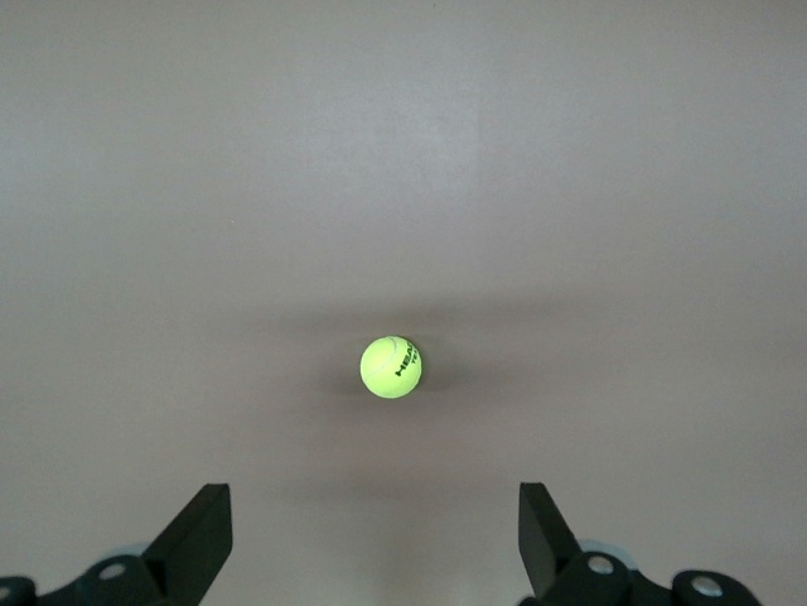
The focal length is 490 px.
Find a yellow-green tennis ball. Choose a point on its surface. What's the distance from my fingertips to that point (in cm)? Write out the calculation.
Where the fingertips would meet: at (376, 493), depth ≈ 16.4 cm
Yellow-green tennis ball: at (391, 366), depth ≈ 47.7 cm
Ahead = object depth - fingertip depth = 47.7 - 16.4 = 31.3 cm
Right of the fingertips ≈ -0.5 cm
Down from the fingertips ≈ -0.6 cm
Distance = √(ahead² + right² + down²) = √(31.3² + (-0.5)² + (-0.6)²) = 31.3 cm
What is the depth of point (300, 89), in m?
0.507
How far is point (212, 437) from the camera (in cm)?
58.9
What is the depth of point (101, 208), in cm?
53.9
